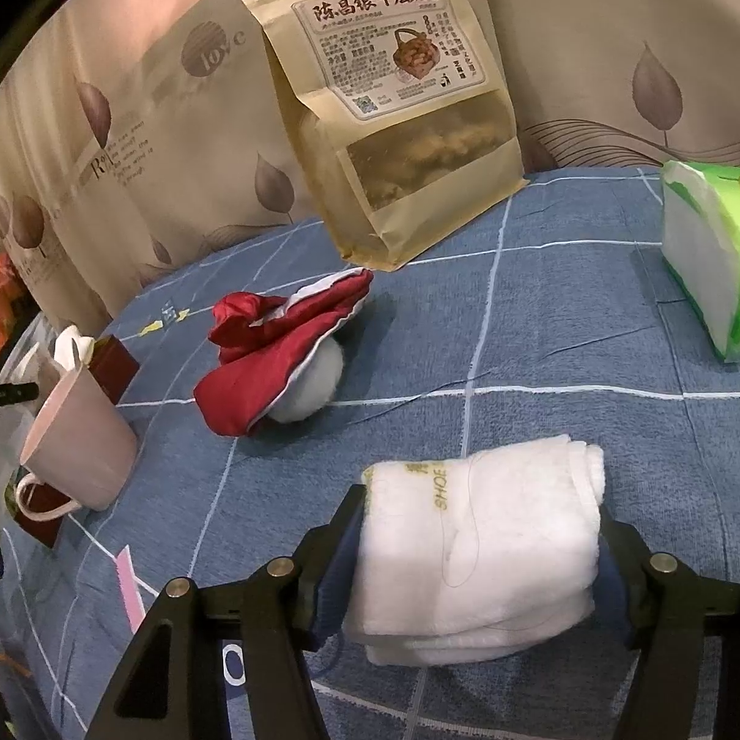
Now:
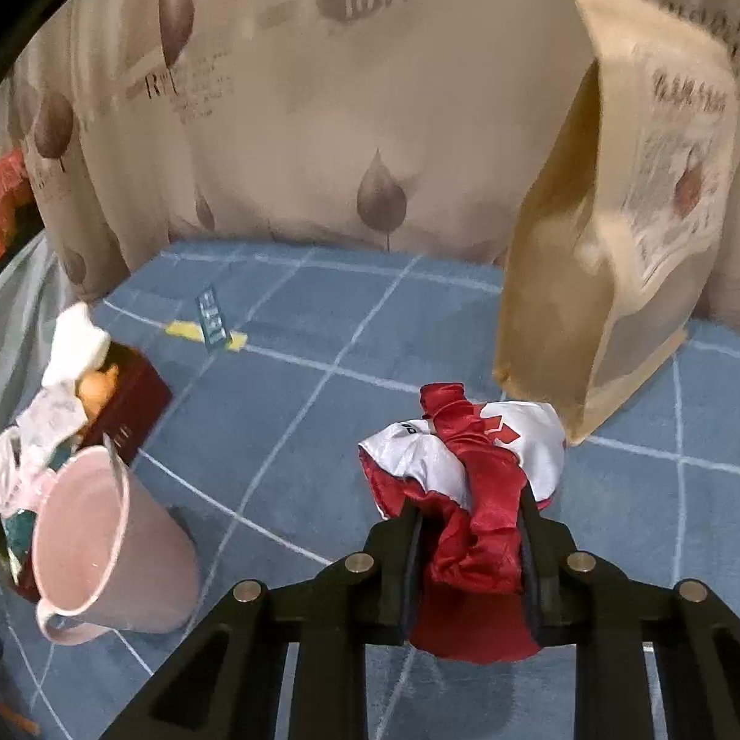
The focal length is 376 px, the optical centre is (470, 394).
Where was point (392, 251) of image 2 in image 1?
[294, 222]
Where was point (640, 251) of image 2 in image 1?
[358, 103]
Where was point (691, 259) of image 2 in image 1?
[460, 105]
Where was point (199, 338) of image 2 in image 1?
[159, 327]
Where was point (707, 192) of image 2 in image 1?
[448, 53]
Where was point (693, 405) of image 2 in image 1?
[521, 217]
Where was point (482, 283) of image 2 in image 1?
hidden
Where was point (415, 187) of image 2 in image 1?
[292, 168]
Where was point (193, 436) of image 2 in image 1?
[149, 377]
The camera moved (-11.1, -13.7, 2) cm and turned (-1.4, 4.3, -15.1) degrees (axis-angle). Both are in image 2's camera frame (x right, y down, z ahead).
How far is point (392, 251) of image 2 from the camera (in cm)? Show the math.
In image 1: (294, 222)
Lens distortion: too large to triangulate
Depth ≈ 37.7 cm
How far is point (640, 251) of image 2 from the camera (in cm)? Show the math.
In image 1: (358, 103)
Lens distortion: too large to triangulate
Depth ≈ 14.9 cm
